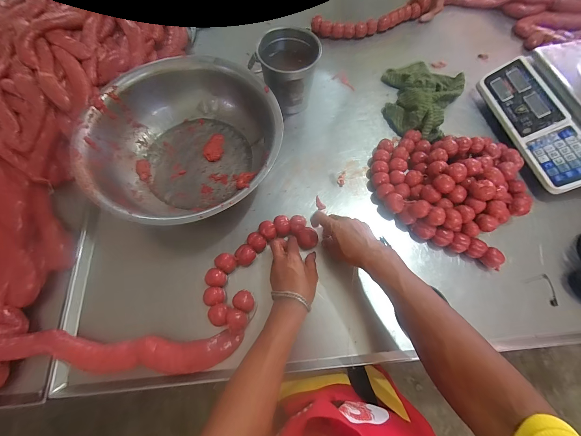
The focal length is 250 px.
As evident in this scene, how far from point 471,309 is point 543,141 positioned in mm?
395

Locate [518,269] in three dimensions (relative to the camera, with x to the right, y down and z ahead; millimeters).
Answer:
(444, 99, 491)

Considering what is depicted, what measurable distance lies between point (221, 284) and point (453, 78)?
0.756 metres

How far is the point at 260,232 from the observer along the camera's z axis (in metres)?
0.487

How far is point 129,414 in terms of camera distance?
1070 mm

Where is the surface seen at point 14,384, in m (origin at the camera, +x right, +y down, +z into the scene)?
(-0.475, 0.287, 0.435)

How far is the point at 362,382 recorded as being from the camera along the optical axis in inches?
16.40

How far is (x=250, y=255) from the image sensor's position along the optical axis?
0.480 m

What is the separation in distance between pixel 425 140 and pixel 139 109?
2.094ft

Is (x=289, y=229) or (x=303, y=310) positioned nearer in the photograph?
(x=303, y=310)

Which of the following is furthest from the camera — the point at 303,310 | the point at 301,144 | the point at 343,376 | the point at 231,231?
the point at 301,144

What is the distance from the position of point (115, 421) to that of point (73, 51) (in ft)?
4.393

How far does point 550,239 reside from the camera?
51.2 cm

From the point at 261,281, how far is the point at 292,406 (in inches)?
7.95

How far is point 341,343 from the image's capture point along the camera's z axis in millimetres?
443

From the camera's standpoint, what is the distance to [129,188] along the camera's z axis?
523 millimetres

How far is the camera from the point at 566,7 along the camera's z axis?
0.691 meters

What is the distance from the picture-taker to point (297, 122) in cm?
62.8

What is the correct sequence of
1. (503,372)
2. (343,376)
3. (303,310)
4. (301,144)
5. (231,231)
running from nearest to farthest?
(503,372)
(303,310)
(343,376)
(231,231)
(301,144)

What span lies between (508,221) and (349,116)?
0.416 meters

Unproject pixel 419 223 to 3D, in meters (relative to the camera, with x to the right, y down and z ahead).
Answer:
(0.258, 0.011, 0.504)

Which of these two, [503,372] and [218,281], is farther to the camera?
[218,281]

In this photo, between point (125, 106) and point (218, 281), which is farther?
point (125, 106)
